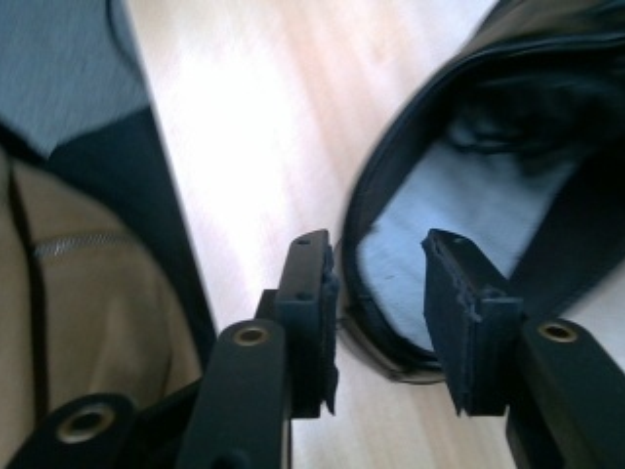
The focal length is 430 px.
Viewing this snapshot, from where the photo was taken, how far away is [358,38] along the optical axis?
0.753 feet

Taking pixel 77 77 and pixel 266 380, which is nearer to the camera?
pixel 266 380

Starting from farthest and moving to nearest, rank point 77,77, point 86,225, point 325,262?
point 77,77 > point 86,225 > point 325,262

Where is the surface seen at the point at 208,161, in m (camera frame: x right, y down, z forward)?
(-0.057, -0.040, 0.237)

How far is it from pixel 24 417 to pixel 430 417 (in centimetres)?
18.3

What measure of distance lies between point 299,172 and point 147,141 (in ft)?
0.533

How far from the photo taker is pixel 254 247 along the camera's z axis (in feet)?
0.740

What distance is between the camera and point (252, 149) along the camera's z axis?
23.3cm

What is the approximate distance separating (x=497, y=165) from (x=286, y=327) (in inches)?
6.14

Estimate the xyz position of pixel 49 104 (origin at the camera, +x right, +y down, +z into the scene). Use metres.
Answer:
(-0.535, -0.266, 0.903)

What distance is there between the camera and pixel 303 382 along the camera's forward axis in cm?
7.7

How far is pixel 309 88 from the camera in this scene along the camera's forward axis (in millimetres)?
231

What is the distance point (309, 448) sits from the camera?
0.207 m

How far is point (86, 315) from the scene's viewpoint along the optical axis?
9.48 inches

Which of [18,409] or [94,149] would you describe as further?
[94,149]

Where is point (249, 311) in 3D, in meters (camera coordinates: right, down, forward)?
(-0.032, 0.040, 0.222)

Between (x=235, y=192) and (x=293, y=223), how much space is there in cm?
3.7

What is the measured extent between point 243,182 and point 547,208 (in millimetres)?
152

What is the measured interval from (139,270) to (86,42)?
0.832 meters

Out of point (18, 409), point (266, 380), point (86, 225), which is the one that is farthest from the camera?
point (86, 225)

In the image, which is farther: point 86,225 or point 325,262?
point 86,225

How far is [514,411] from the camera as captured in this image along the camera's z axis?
70 millimetres

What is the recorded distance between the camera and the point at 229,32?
0.244 m
